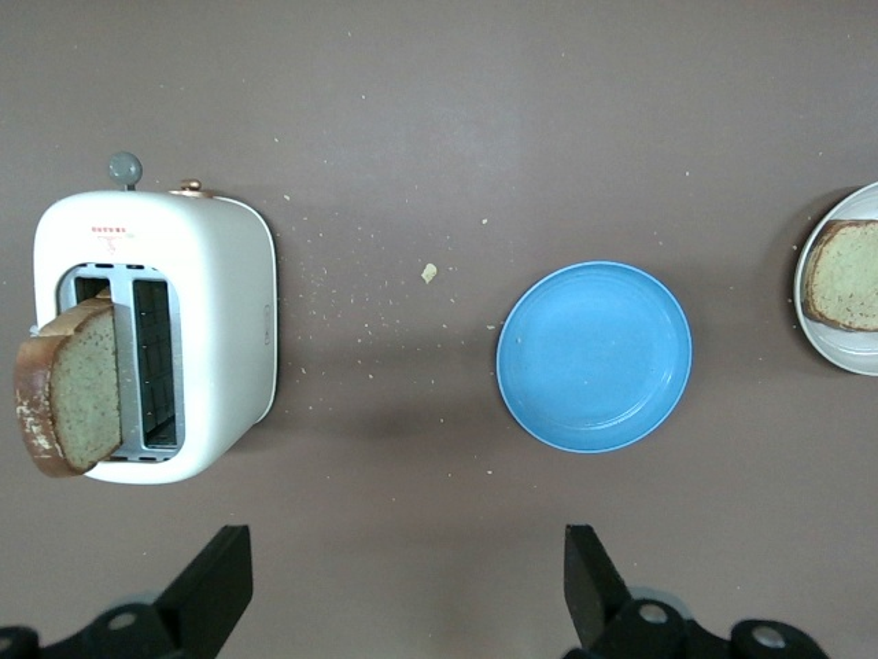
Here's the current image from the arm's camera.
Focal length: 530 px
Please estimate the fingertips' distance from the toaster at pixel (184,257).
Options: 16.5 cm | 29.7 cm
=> 29.7 cm
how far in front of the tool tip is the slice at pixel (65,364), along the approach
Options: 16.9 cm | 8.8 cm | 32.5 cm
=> 16.9 cm
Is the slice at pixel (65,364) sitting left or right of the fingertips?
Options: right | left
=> left
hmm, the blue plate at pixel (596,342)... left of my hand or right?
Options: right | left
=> right
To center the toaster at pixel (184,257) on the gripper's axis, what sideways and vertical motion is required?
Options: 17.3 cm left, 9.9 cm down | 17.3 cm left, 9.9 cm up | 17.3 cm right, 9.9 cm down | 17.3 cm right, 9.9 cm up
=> 17.3 cm left, 9.9 cm up
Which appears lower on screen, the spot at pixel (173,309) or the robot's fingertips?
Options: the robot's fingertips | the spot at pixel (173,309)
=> the robot's fingertips
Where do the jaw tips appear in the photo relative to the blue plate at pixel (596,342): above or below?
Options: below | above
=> below
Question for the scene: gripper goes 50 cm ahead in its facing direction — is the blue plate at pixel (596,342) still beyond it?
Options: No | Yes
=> No
